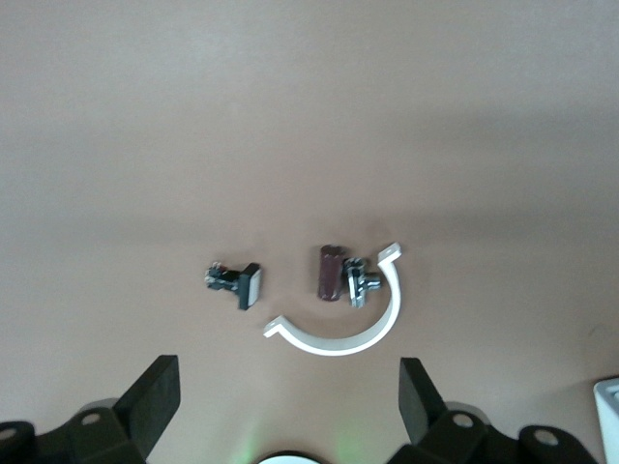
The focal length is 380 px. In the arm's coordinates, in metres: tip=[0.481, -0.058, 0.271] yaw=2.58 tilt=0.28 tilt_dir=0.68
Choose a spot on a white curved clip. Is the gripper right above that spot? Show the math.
White curved clip: pixel (316, 345)
Spot straight below the gripper: (324, 206)
Gap right in the image ≈ -0.012 m
Gap up in the image ≈ -0.180 m
Image right, in the arm's axes = (cos(yaw), sin(yaw)) = (cos(2.58), sin(2.58)) = (-0.846, 0.533)
Image up, in the arm's axes = (-sin(yaw), cos(yaw)) = (-0.533, -0.846)
Move = gap right × image right + gap up × image up = -0.012 × (-0.846, 0.533) + (-0.180) × (-0.533, -0.846) = (0.106, 0.146) m
New position = tip + move = (0.481, -0.058) + (0.106, 0.146) = (0.587, 0.088) m
Distance to move = √(0.106² + 0.146²) = 0.180 m
Lined up (within 0.02 m)? 0.180 ≥ 0.02, so no
